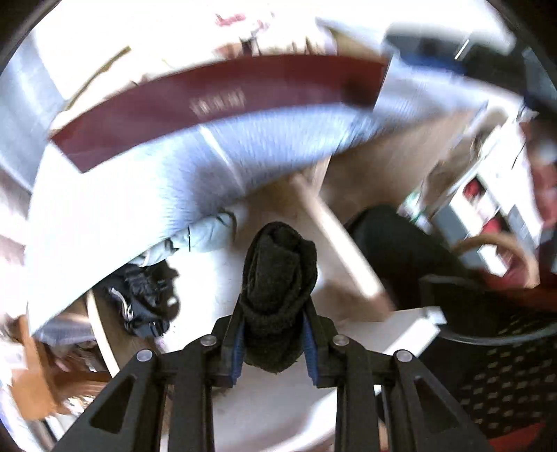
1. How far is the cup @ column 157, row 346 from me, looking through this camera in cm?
not in this picture
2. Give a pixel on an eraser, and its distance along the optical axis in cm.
not in frame
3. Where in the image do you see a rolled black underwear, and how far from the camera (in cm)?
column 279, row 289, 10.2 cm
